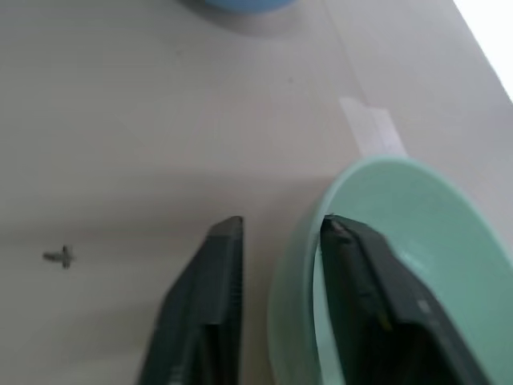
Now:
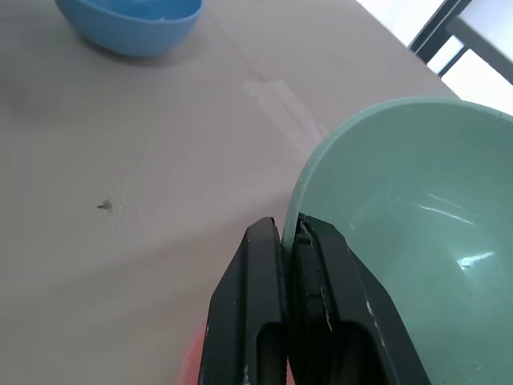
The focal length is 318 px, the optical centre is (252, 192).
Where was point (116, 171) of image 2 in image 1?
[108, 195]
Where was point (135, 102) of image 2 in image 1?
[181, 83]
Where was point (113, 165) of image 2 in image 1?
[106, 183]
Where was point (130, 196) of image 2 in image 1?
[115, 252]
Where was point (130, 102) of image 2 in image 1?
[172, 80]
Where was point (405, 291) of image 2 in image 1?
out of view
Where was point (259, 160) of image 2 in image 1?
hidden
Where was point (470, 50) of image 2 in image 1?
out of view
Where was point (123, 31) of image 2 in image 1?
out of view
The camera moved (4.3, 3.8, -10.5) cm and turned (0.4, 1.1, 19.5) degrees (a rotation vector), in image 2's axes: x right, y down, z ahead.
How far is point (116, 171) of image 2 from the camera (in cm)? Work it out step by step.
Same point in image 1: (108, 195)
Lens distortion: small
With the camera's turn undone = (108, 195) rotated by (-0.4, -1.1, -19.5) degrees = (110, 247)
Shift in y = 247 - 171 = 76 px
Pixels from centre = 247 - 192 = 55 px
Depth = (focal length * move down - pixels from centre * move ahead) / shift = (318 * 3.8 - 55 * (-10.5)) / 76 = (1208.4 - (-577.5)) / 76 = 1785.9 / 76 = 23.5 cm
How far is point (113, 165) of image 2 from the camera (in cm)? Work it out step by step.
Same point in image 1: (106, 183)
Lens distortion: small
With the camera's turn undone = (106, 183) rotated by (-0.4, -1.1, -19.5) degrees = (104, 236)
Shift in y = 236 - 165 = 71 px
Pixels from centre = 236 - 192 = 44 px
Depth = (focal length * move down - pixels from centre * move ahead) / shift = (318 * 3.8 - 44 * (-10.5)) / 71 = (1208.4 - (-462)) / 71 = 1670.4 / 71 = 23.5 cm
